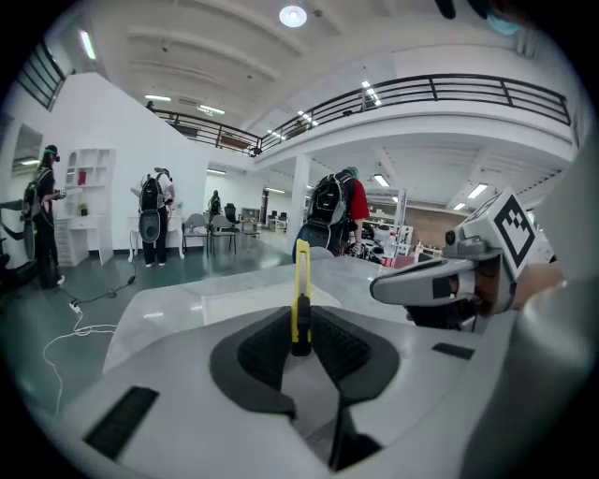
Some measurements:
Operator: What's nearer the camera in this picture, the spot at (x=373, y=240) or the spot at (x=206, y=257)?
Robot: spot at (x=373, y=240)
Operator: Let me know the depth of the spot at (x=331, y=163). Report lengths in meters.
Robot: 3.74
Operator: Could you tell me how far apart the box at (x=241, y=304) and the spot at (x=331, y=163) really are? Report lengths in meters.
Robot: 4.34
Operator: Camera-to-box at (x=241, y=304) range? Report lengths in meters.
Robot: 0.24
